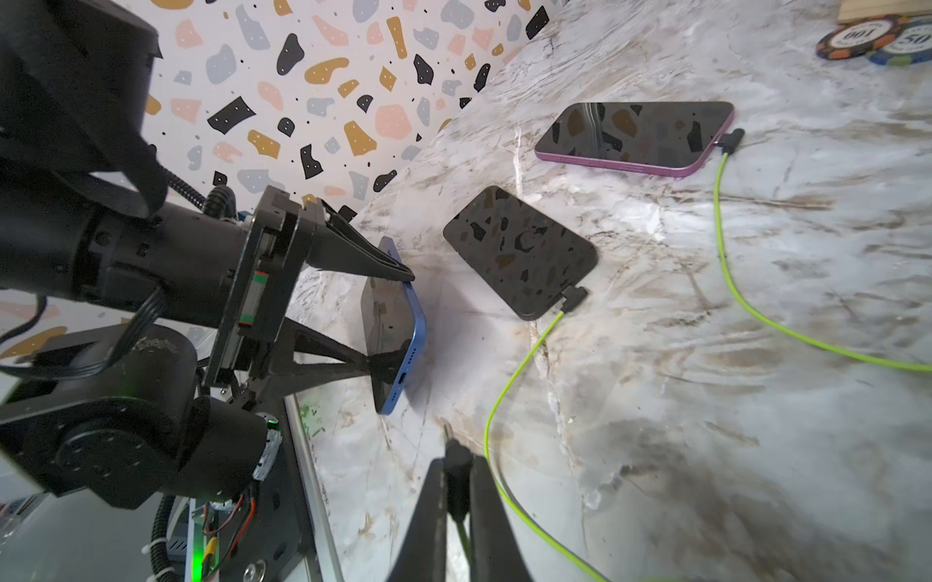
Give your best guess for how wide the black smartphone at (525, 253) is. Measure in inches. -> Approx. 2.7in
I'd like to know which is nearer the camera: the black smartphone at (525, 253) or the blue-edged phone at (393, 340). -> The blue-edged phone
